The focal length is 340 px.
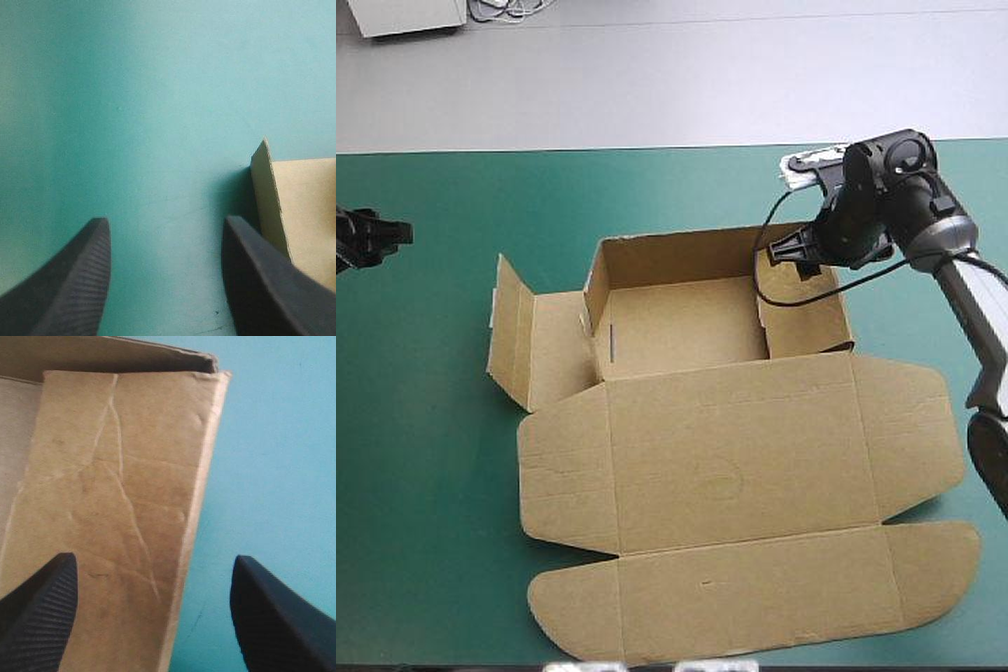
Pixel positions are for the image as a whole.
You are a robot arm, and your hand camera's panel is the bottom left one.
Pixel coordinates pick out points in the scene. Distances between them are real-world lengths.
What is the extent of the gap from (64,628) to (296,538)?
0.181 meters

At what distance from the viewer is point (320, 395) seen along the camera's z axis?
0.769 feet

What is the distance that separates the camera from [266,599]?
94 millimetres

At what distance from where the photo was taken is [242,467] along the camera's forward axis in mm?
237

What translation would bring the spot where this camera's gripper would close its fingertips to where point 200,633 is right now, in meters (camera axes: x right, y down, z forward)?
(0.027, 0.064, 0.124)

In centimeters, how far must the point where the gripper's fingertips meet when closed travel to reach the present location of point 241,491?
13.2

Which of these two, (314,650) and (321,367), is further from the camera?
(321,367)

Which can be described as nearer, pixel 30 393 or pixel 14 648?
pixel 14 648

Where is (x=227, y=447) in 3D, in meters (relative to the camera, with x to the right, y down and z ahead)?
(0.040, -0.038, 0.235)

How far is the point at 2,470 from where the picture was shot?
228 millimetres

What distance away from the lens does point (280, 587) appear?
0.099m

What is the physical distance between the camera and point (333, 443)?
238 mm

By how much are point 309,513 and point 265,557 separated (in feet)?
0.138

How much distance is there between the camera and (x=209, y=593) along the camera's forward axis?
245 mm

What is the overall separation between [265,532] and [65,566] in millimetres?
167

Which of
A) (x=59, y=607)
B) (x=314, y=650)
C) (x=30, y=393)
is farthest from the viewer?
(x=30, y=393)

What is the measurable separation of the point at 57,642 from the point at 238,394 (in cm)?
19.0

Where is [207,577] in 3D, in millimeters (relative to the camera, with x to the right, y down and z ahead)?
(27, 50, 244)

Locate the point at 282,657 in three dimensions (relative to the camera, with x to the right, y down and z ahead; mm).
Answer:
(27, 36, 84)

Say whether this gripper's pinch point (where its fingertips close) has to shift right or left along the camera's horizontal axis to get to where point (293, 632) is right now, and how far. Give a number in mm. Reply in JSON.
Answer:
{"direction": "right", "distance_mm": 32}

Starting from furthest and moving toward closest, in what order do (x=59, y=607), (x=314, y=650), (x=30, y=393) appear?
(x=30, y=393) → (x=59, y=607) → (x=314, y=650)

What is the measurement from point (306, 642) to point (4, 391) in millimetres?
226

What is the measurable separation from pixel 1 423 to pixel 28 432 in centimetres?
1.8

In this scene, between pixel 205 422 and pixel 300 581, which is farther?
pixel 300 581

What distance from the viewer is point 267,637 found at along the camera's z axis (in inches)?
3.69

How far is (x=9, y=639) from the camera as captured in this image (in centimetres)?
7.0

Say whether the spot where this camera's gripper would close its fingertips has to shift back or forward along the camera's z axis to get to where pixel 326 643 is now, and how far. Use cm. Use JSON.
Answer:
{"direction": "back", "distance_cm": 5.0}
